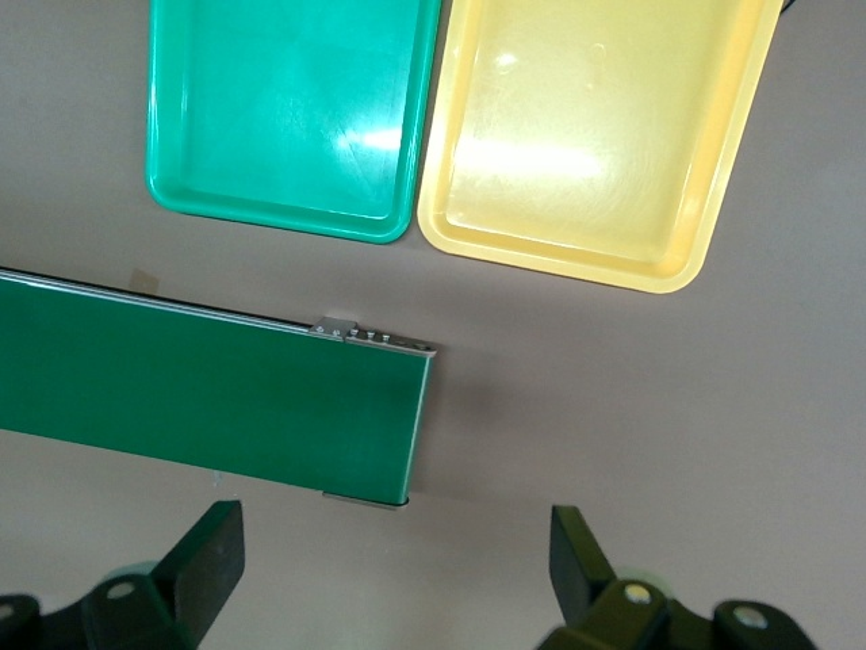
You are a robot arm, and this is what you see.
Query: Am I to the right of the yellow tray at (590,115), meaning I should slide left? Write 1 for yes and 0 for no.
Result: 0
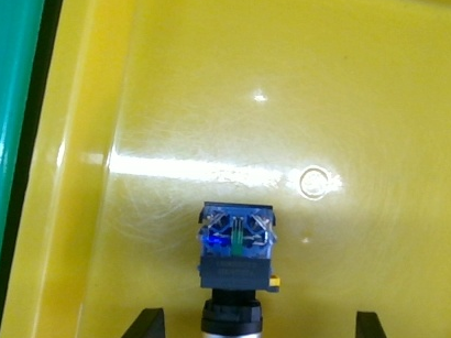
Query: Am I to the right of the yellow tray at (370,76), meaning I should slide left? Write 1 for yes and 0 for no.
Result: 0
